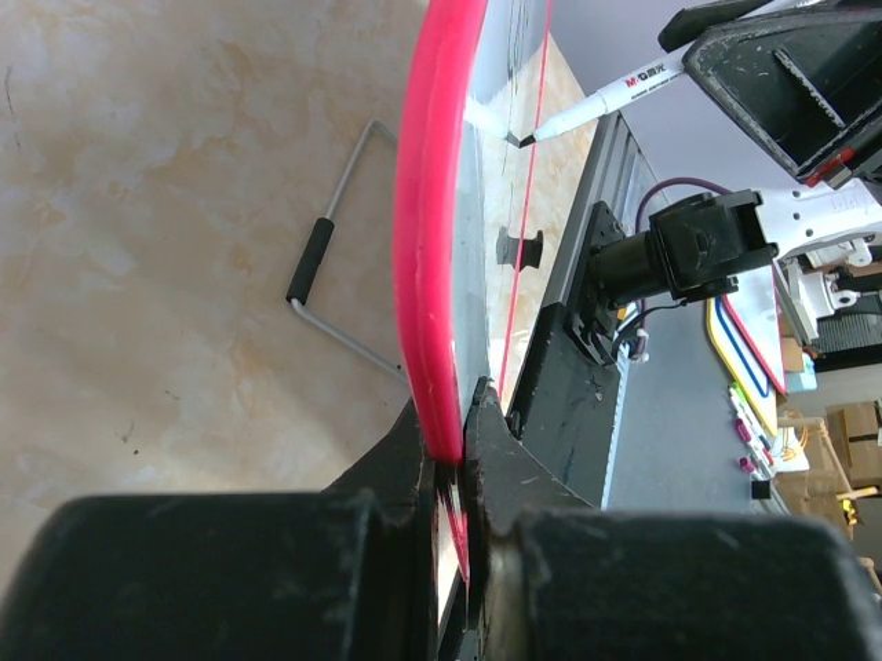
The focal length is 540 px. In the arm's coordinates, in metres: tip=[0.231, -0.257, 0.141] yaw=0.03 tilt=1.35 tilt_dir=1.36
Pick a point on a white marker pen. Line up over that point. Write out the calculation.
White marker pen: at (607, 103)
Where the gripper would land: (238, 451)
Error right in the picture ≈ 0.049 m
Error up in the picture ≈ 0.118 m
Picture right, in the arm's axes = (cos(yaw), sin(yaw)) = (cos(0.03), sin(0.03)) = (1.000, 0.030)
Picture up, in the arm's axes = (-sin(yaw), cos(yaw)) = (-0.030, 1.000)
Move = error right × picture right + error up × picture up = 0.049 × (1.000, 0.030) + 0.118 × (-0.030, 1.000) = (0.045, 0.119) m
Goal = tip + move = (0.231, -0.257) + (0.045, 0.119) = (0.276, -0.138) m
Distance to move = √(0.045² + 0.119²) = 0.127 m
Lined up before moving (within 0.02 m)? 0.127 ≥ 0.02, so no
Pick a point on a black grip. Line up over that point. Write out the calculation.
Black grip: at (312, 259)
Where the gripper would land: (238, 451)
Error right in the picture ≈ 0.023 m
Error up in the picture ≈ 0.104 m
Picture right, in the arm's axes = (cos(yaw), sin(yaw)) = (cos(0.03), sin(0.03)) = (1.000, 0.030)
Picture up, in the arm's axes = (-sin(yaw), cos(yaw)) = (-0.030, 1.000)
Move = error right × picture right + error up × picture up = 0.023 × (1.000, 0.030) + 0.104 × (-0.030, 1.000) = (0.020, 0.105) m
Goal = tip + move = (0.231, -0.257) + (0.020, 0.105) = (0.251, -0.152) m
Distance to move = √(0.020² + 0.105²) = 0.107 m
Lined up before moving (within 0.02 m)? 0.107 ≥ 0.02, so no
